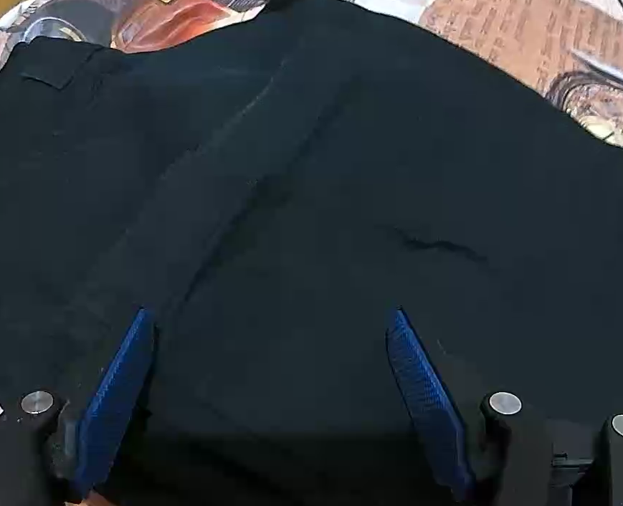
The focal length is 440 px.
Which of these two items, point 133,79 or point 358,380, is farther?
point 133,79

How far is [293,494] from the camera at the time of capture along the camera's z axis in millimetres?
103

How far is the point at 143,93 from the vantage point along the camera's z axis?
19.7 centimetres

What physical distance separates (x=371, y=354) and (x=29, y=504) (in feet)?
0.313

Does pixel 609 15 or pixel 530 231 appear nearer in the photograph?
pixel 530 231

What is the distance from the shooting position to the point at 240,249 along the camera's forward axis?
0.140m

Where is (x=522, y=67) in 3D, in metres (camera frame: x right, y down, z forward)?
(0.130, -0.107, 0.228)

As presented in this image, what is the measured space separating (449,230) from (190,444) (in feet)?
0.344

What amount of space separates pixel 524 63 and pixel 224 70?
178 mm

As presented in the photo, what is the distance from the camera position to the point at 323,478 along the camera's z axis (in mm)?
104

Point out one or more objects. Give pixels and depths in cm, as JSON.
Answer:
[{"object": "black pants", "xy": [281, 197], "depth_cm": 15.1}]

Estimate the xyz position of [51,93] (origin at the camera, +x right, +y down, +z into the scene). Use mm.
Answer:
(-174, -105, 246)

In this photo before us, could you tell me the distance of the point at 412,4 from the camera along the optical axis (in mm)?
250

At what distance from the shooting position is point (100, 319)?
132 millimetres

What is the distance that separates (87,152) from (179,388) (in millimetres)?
132

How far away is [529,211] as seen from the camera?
0.150 metres

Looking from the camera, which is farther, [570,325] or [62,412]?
[570,325]

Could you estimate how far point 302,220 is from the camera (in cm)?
14.7
